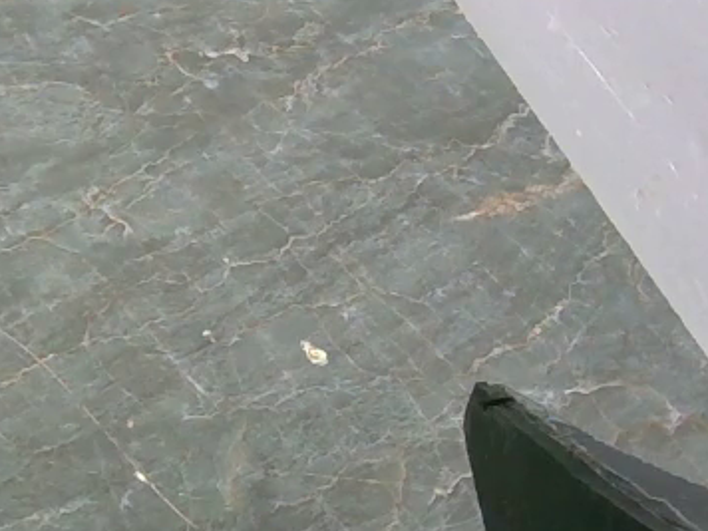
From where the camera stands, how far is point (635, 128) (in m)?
0.40

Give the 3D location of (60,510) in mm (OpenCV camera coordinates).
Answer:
(-77, 64, 215)

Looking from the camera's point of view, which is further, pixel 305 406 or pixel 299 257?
pixel 299 257

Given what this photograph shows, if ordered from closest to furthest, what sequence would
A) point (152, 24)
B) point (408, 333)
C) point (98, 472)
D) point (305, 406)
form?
point (98, 472) < point (305, 406) < point (408, 333) < point (152, 24)

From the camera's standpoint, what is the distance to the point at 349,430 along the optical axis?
260 millimetres

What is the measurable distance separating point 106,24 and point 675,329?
0.826 ft

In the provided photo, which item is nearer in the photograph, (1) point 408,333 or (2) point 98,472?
(2) point 98,472

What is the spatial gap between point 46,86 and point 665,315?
9.74 inches

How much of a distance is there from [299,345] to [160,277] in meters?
0.05

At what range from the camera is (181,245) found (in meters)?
0.29

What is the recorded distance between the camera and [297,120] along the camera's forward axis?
13.63 inches

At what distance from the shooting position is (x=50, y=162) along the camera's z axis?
0.29 m

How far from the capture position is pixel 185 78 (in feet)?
1.12

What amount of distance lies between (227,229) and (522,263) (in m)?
0.11

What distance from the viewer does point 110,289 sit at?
0.26 meters

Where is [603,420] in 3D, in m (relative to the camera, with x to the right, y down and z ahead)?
(0.081, 0.052, 0.295)

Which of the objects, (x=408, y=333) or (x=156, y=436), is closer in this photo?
(x=156, y=436)

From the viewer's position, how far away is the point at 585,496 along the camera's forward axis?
0.10m

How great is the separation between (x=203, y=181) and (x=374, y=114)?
3.51 inches

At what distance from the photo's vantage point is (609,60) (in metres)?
0.41

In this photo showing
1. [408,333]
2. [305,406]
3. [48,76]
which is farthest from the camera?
[48,76]

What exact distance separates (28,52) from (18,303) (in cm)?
12.1

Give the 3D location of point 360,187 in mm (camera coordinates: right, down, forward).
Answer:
(1, -29, 332)
